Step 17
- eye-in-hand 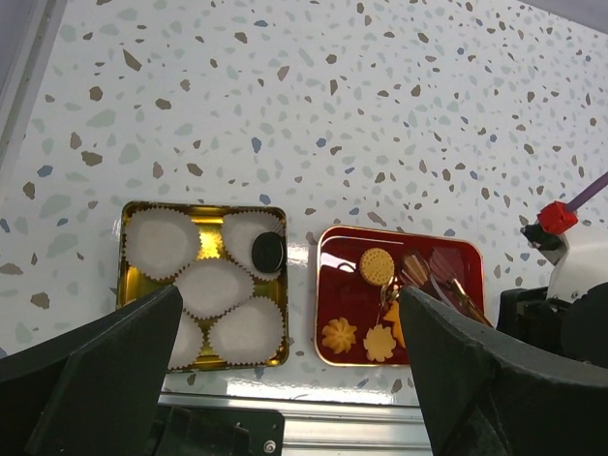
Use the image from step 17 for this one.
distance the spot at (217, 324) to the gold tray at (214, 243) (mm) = 88
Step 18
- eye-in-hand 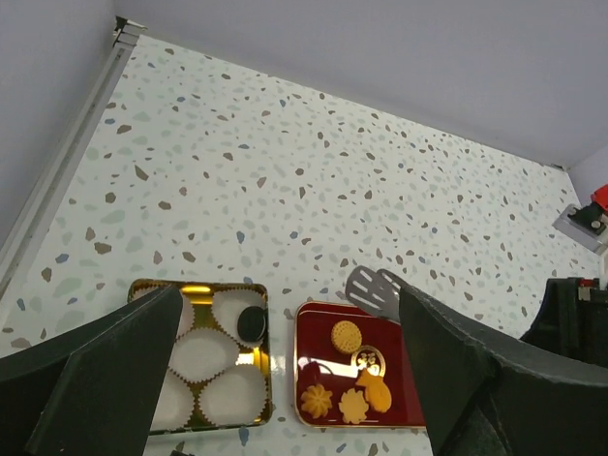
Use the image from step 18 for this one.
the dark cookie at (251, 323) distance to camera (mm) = 494
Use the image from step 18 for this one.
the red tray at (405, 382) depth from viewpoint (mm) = 549
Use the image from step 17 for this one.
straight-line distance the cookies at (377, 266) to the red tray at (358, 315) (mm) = 67
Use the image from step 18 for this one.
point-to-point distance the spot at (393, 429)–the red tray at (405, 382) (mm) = 66
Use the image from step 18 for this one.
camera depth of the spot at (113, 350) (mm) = 95
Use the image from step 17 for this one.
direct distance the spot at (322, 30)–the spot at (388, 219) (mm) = 295
